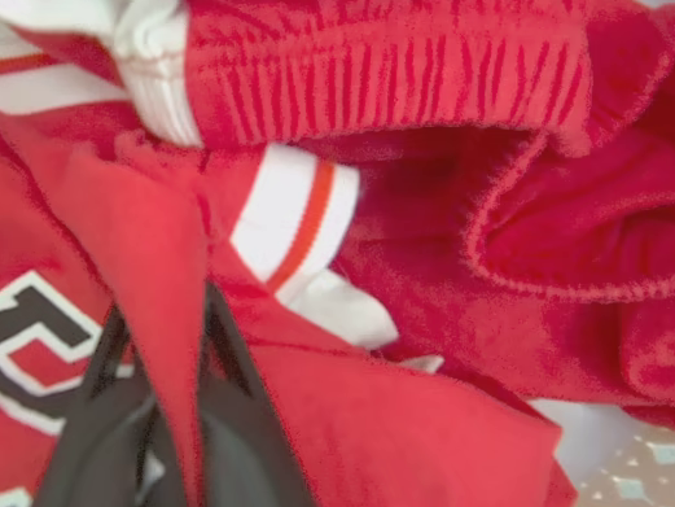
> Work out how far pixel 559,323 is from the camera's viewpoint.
15.3cm
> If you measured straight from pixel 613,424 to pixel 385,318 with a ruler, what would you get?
7.1cm
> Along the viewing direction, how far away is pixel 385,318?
14.6cm
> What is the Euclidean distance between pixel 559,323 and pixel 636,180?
3.3cm
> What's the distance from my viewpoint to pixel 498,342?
15.3cm
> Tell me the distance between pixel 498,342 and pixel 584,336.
1.8cm
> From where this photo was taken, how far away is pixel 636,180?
14.3cm
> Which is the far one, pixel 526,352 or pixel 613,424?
Pixel 613,424
